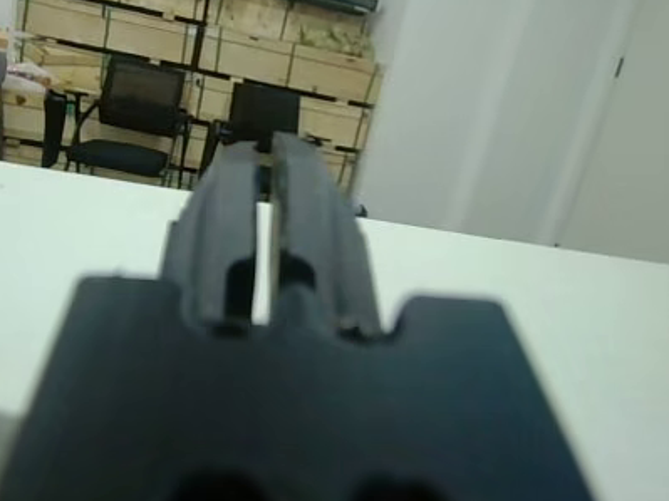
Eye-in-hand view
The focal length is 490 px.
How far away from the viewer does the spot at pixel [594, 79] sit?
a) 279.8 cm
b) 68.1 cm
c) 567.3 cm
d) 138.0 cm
a) 279.8 cm
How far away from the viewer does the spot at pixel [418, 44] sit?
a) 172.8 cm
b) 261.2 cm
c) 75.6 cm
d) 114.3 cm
b) 261.2 cm
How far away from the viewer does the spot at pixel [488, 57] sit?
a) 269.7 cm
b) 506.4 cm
a) 269.7 cm
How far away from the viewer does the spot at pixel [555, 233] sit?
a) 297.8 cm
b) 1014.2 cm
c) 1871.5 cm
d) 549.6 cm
a) 297.8 cm
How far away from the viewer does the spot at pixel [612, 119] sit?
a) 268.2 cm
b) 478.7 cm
a) 268.2 cm
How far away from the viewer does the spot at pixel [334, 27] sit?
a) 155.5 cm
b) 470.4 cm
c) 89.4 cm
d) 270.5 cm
d) 270.5 cm
